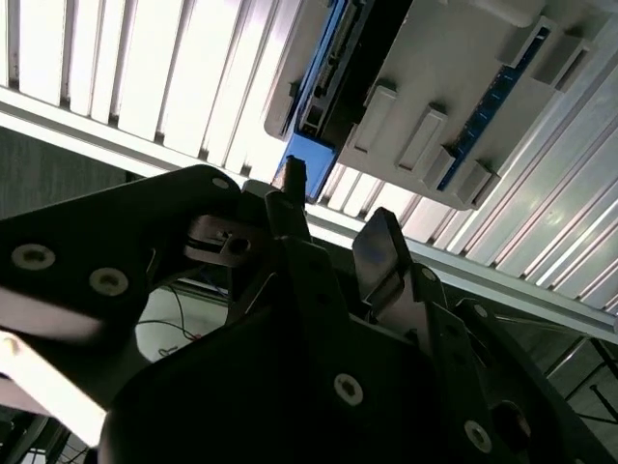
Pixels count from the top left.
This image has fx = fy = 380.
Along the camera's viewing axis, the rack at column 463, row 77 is 0.292 m out.
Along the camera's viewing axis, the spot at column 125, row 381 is 0.065 m out.
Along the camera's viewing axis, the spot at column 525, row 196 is 0.356 m out.
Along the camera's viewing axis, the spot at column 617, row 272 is 0.402 m out.
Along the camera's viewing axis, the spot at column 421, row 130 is 0.310 m out.
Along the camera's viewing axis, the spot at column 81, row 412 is 0.062 m out.
